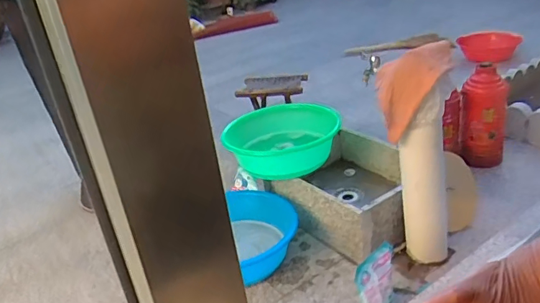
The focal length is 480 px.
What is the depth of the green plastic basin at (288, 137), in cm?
158.0
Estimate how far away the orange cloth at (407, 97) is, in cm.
114.2
